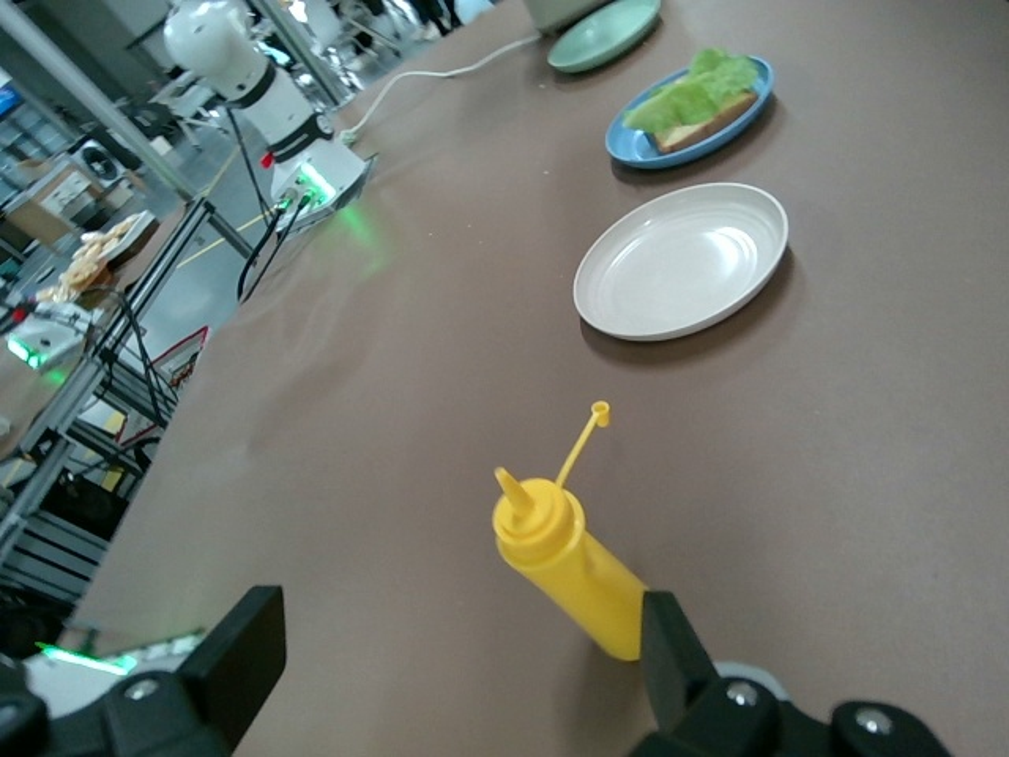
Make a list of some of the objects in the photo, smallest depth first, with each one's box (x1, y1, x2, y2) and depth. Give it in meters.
yellow squeeze bottle: [492, 402, 646, 661]; 0.281 m
white plate: [574, 183, 788, 341]; 0.575 m
green lettuce: [623, 49, 758, 134]; 0.684 m
bread slice: [650, 91, 757, 153]; 0.691 m
blue plate: [605, 57, 774, 169]; 0.742 m
light green plate: [547, 0, 661, 73]; 1.029 m

